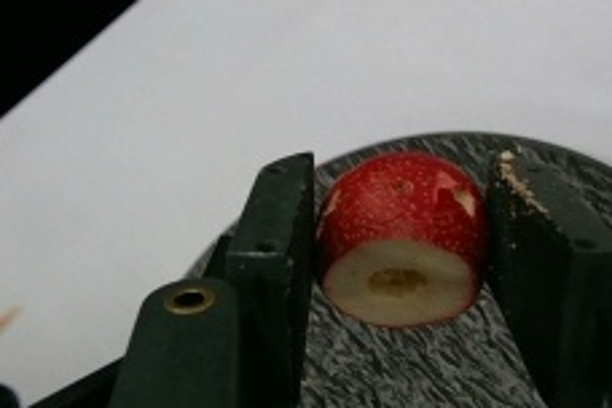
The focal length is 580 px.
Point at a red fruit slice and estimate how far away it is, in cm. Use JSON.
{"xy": [403, 229], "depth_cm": 9.1}
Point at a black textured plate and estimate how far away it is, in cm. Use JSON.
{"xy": [412, 390], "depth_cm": 18.8}
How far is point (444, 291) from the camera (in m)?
0.096
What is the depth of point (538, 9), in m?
0.294
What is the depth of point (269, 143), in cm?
30.9
